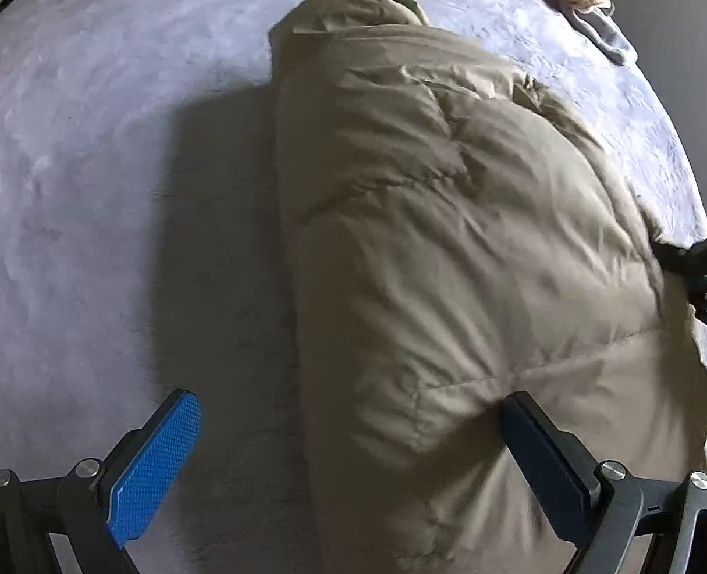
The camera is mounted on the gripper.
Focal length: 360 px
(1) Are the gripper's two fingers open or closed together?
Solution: The gripper's fingers are open, with a wide gap between them.
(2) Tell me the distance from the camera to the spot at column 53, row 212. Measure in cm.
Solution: Around 19.6 cm.
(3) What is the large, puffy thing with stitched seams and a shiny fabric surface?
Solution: It looks like a padded fabric item, such as a puffer jacket or a quilt.
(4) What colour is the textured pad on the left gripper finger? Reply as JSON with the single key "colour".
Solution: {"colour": "blue"}
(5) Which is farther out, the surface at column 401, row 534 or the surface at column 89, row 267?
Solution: It's the surface at column 89, row 267.
